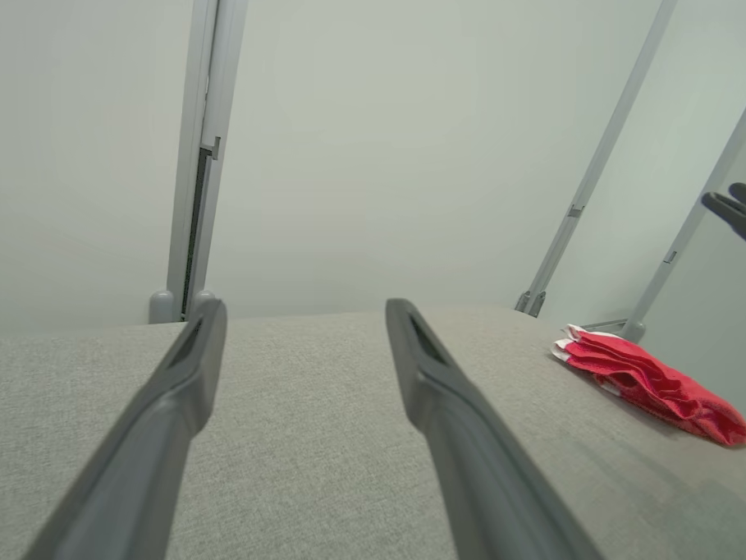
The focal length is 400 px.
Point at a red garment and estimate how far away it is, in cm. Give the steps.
Position in the image: (629, 372)
Endpoints: (644, 410), (669, 368)
Span in pixels = sqrt((669 - 644)**2 + (410 - 368)**2) = 49 px
Physical span ~ 4.9 cm
Depth = focal length * physical span / span in pixels = 400 * 4.9 / 49 = 40.0 cm
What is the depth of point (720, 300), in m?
0.903
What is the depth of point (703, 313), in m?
0.933
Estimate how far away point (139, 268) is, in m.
0.638
